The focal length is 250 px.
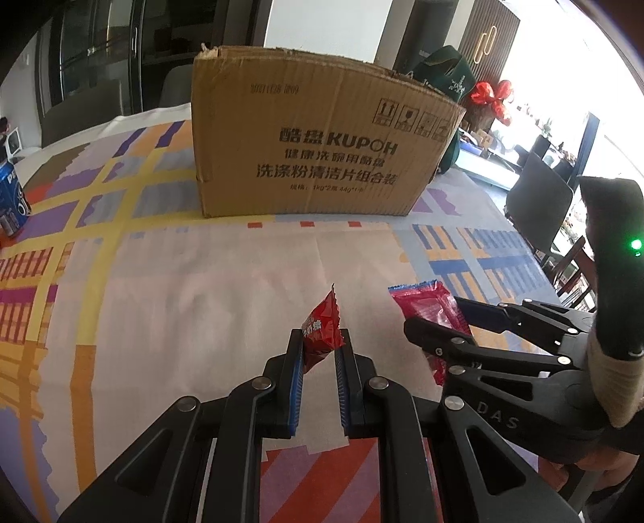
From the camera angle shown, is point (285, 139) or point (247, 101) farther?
point (285, 139)

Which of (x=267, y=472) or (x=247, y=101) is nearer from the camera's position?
(x=267, y=472)

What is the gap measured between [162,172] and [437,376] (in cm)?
36.9

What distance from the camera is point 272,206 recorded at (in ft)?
0.74

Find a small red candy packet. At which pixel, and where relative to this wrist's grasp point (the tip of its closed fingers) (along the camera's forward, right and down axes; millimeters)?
(322,328), offset (-30, 2, -12)

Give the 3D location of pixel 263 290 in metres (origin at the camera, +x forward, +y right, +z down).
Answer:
(0.184, -0.042, 0.013)

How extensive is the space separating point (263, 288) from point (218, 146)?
11.6 centimetres

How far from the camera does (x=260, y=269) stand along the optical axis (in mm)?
196

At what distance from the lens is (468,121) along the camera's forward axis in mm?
1931

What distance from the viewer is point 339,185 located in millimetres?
221

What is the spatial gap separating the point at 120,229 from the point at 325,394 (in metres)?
0.24

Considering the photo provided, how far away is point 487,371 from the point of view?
0.278ft

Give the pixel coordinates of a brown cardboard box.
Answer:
(318,136)

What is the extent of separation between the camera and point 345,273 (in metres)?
0.21

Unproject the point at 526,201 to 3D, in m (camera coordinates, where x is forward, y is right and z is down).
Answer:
(0.968, 1.153, -0.401)

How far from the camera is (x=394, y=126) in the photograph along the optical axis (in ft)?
0.57

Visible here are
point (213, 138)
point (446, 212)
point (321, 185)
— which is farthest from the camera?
point (446, 212)

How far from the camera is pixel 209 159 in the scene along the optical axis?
0.17 metres

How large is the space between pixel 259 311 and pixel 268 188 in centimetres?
10.8
